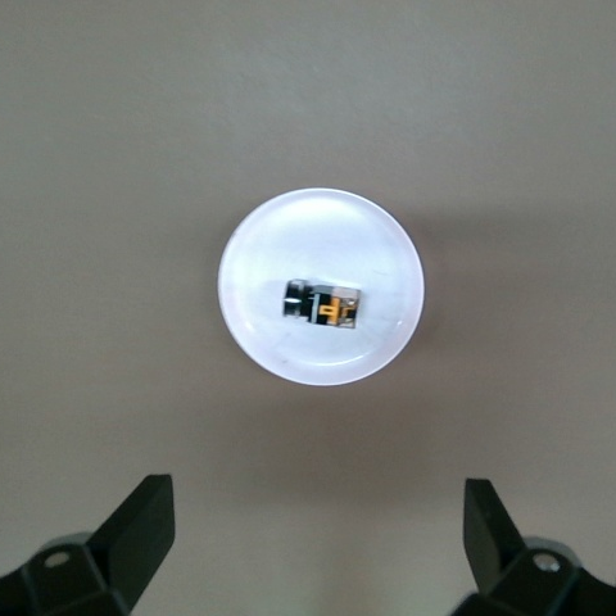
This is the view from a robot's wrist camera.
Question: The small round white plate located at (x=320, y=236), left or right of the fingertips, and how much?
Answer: The lateral move that lines the hand up with the small round white plate is 2 cm to the left.

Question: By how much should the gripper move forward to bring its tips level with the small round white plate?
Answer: To be level with the small round white plate, the gripper must still advance 30 cm.

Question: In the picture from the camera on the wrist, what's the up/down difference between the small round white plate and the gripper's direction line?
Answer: Relative to where the jaws point in the wrist view, the small round white plate is 9 cm up.

